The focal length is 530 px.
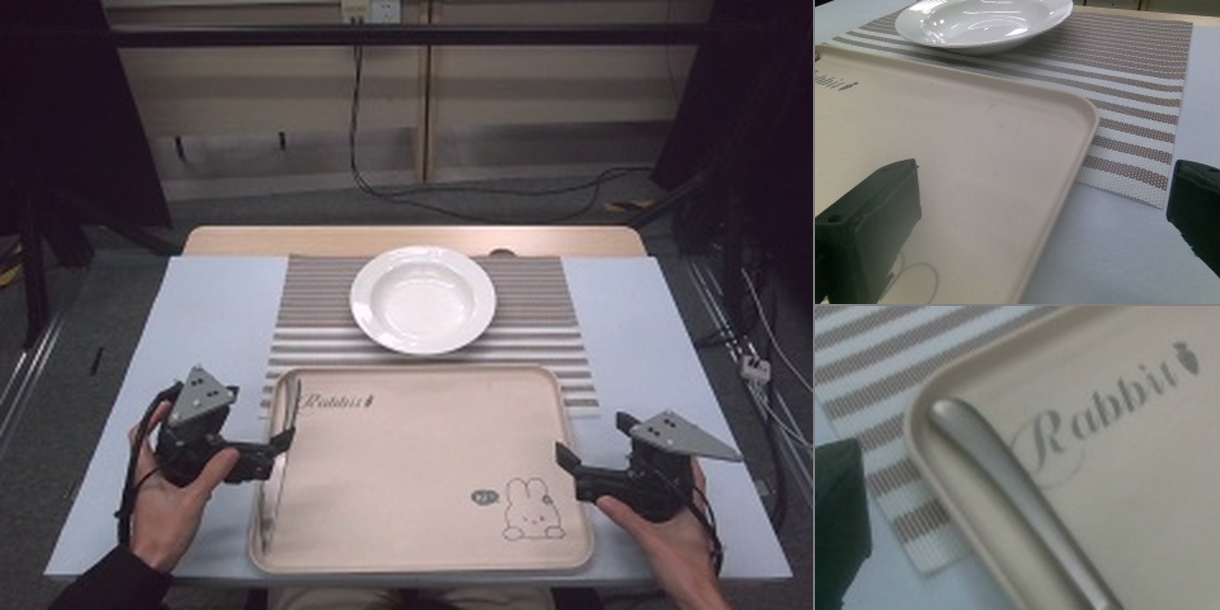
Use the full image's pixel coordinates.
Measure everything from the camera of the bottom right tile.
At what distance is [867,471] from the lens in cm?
21.0

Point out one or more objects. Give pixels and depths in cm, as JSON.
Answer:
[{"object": "silver utensil handle", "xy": [1061, 547], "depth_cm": 18.5}]

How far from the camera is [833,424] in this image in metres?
0.224

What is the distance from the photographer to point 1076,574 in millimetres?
180

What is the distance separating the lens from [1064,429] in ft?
0.700

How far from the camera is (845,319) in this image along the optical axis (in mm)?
260

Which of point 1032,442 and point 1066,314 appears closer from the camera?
point 1032,442

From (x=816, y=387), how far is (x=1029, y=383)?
0.093 metres

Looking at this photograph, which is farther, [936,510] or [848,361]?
[848,361]

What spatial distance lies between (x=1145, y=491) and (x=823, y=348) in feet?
0.525

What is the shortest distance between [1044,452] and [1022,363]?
4.7 cm

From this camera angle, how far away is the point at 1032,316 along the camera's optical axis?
25.6 cm

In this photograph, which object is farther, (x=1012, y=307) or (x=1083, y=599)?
(x=1012, y=307)

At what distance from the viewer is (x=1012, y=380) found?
0.228m

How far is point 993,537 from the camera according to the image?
0.189 m

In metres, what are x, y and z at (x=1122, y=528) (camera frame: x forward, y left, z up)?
(0.189, -0.038, -0.025)

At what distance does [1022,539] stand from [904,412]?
0.256 ft

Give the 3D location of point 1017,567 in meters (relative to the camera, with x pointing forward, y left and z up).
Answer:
(0.183, 0.000, -0.037)
